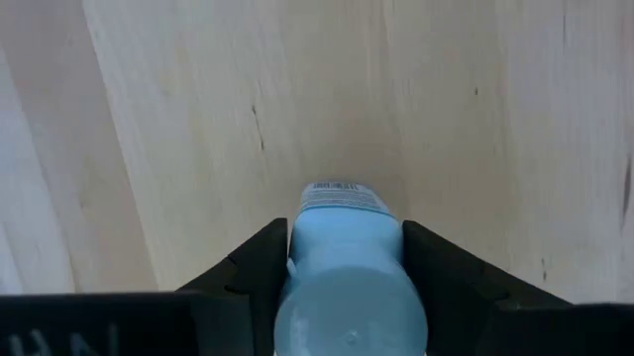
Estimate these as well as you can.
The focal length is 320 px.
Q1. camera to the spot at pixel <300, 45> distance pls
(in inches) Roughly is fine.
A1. About 6 in

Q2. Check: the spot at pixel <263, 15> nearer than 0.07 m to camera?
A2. No

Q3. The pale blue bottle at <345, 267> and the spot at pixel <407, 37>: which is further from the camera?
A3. The spot at pixel <407, 37>

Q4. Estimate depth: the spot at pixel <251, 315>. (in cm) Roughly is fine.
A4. About 6 cm

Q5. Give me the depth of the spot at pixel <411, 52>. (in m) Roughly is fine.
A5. About 0.14 m

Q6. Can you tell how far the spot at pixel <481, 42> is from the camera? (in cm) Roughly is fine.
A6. About 14 cm

